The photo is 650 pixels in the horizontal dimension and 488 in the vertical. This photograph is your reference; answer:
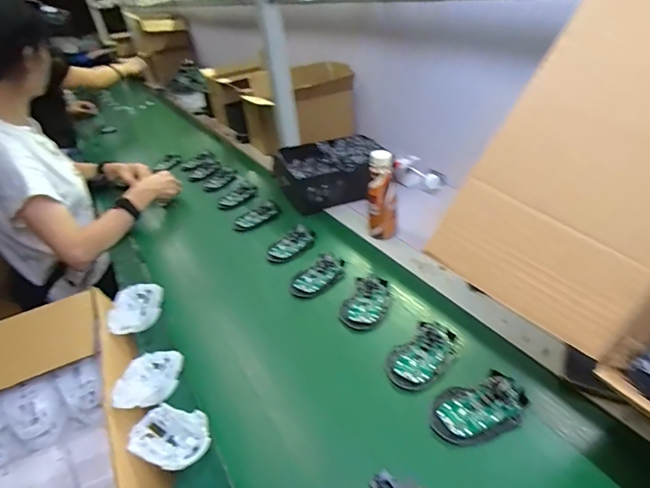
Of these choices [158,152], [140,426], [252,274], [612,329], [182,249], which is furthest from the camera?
[158,152]

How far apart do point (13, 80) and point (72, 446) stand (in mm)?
802

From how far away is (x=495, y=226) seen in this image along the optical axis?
40.7 cm

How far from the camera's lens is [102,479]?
1.616 feet

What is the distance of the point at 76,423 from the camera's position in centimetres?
56.7

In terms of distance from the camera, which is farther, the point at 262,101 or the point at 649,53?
the point at 262,101

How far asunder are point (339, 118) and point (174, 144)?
989mm

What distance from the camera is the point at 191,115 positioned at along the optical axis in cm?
182.2

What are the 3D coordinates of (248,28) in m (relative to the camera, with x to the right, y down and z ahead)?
(-0.385, -1.070, 2.152)

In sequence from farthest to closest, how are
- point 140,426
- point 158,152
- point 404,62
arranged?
point 158,152 > point 404,62 > point 140,426

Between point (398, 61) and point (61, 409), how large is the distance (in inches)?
41.19

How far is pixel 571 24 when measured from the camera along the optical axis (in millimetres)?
373

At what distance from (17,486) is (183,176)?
2.856 ft

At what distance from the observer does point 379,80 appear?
1143 mm

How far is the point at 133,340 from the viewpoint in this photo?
2.073 ft

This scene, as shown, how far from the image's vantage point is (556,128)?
15.29 inches

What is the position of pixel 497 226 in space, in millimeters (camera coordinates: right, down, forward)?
(167, -15, 406)

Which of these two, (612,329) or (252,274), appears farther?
(252,274)

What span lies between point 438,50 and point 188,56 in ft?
5.449

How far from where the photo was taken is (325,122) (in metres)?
1.073

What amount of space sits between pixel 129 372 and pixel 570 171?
57.6 cm

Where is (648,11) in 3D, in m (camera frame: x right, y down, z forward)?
(0.265, -0.189, 0.358)
